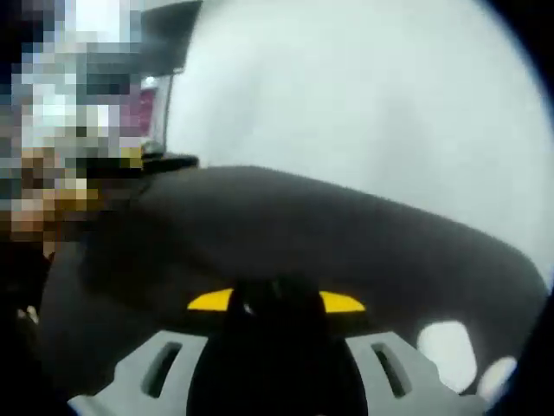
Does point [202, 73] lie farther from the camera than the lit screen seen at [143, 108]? yes
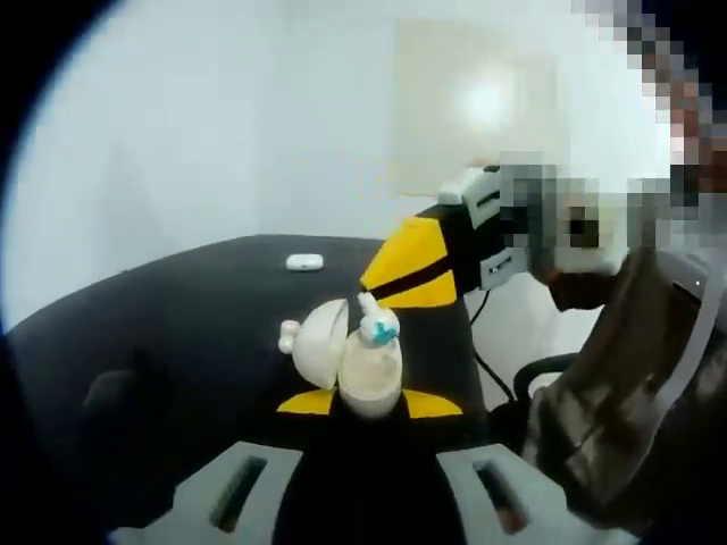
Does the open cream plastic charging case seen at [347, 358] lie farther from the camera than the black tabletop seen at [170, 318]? no
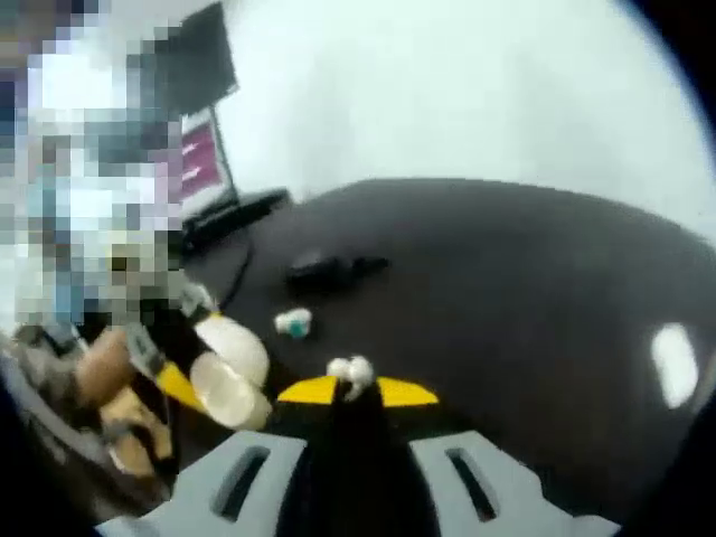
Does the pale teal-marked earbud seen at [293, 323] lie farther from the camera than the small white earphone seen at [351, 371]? yes
